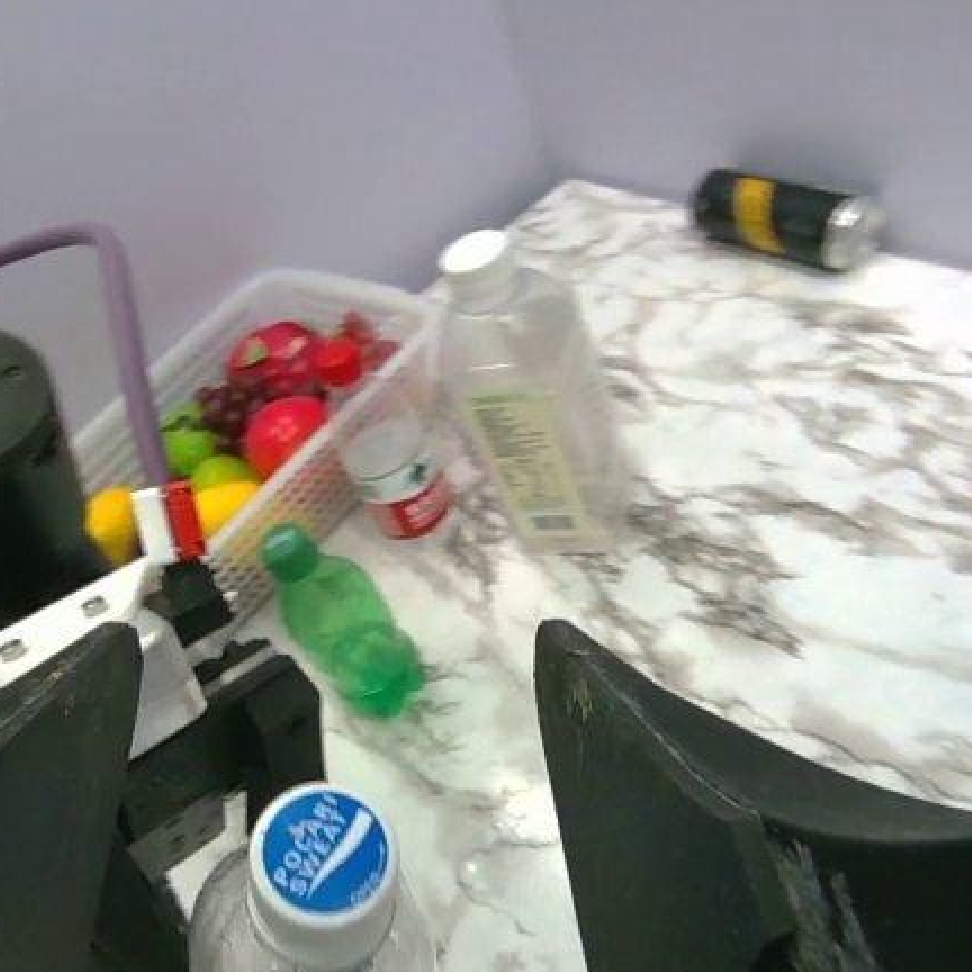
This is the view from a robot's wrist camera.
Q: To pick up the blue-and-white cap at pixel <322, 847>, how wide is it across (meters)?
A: 0.028 m.
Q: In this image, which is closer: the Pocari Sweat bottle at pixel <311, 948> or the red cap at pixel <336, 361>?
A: The Pocari Sweat bottle.
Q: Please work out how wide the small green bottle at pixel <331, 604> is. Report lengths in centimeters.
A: 5.8 cm.
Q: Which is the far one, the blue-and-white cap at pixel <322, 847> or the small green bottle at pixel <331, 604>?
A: The small green bottle.
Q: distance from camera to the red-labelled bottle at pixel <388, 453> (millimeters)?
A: 607 mm.
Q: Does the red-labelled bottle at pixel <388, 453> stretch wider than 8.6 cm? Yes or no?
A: No.
